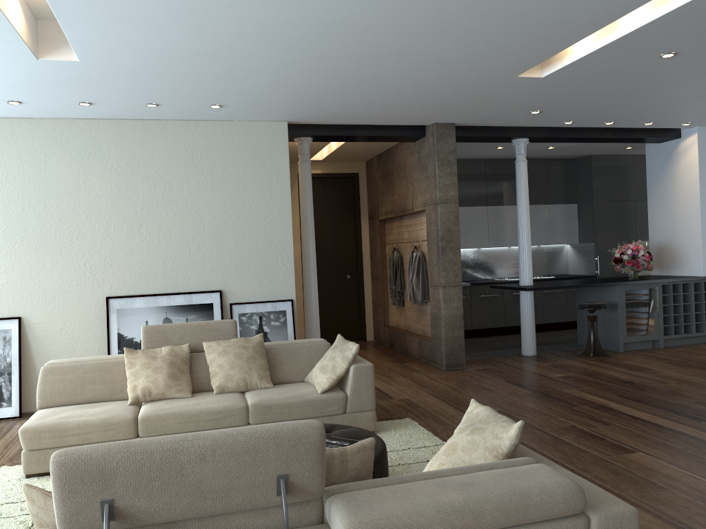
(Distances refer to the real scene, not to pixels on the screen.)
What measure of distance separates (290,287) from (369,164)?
3.76 m

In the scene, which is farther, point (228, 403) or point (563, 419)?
point (563, 419)

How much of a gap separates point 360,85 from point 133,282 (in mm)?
3142

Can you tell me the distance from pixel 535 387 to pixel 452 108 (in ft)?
10.1

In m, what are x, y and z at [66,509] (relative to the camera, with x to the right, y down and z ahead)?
(-0.80, 0.69, 1.72)

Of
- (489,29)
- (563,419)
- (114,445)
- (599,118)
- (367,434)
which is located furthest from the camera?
(599,118)

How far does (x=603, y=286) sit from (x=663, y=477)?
179 inches

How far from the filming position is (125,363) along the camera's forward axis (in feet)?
15.9

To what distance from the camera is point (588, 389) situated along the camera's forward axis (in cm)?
612

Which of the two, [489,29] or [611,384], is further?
[611,384]

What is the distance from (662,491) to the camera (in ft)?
11.7

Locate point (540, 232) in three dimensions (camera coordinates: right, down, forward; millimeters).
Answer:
(3307, -564, 10762)

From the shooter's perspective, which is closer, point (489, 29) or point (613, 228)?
point (489, 29)

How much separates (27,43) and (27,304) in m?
2.96

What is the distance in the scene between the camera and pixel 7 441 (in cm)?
523

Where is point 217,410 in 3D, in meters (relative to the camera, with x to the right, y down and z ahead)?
(-1.00, 1.08, 4.53)

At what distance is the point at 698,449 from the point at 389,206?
5.62m

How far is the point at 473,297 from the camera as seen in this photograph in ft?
32.7

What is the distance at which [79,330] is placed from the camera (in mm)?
6324

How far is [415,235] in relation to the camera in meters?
8.43

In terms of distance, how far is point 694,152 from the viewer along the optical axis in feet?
27.6

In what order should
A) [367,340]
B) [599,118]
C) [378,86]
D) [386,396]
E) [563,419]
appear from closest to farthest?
[563,419] < [378,86] < [386,396] < [599,118] < [367,340]

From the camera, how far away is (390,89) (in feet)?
18.8
